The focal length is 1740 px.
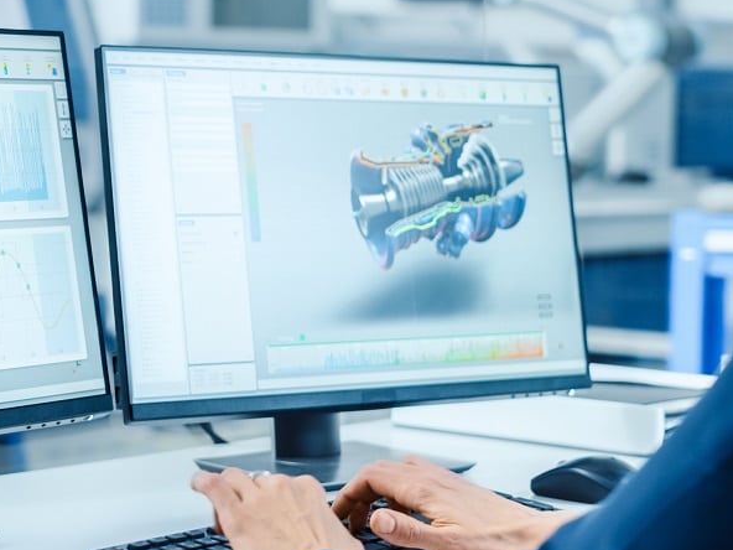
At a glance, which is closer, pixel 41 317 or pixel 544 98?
pixel 41 317

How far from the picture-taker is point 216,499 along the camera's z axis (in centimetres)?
120

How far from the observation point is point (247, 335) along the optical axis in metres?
1.51

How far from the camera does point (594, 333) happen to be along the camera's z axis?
13.6 ft

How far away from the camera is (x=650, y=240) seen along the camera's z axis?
4.21 metres

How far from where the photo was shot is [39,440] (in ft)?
13.0

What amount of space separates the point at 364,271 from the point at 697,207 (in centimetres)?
278

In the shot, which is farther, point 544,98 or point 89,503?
point 544,98

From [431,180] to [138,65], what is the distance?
33 cm

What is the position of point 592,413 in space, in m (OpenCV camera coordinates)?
(0.23, 0.14, 1.81)

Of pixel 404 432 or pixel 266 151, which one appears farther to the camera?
pixel 404 432

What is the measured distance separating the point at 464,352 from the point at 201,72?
14.8 inches

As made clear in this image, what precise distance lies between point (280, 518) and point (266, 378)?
1.30 ft

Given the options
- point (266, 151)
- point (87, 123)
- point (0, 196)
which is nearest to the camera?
point (0, 196)

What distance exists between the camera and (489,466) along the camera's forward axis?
66.4 inches

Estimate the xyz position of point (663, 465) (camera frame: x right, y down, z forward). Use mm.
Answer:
(138, 88, 829)

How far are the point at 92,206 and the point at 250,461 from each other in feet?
6.92

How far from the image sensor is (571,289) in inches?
68.4

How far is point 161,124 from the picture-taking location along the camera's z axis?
1.48 meters

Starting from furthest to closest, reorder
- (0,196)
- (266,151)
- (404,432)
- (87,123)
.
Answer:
(87,123)
(404,432)
(266,151)
(0,196)

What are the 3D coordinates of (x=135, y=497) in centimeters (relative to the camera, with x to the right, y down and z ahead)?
(-20, 19, 150)

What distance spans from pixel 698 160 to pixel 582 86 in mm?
532

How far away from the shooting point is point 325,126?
1580mm
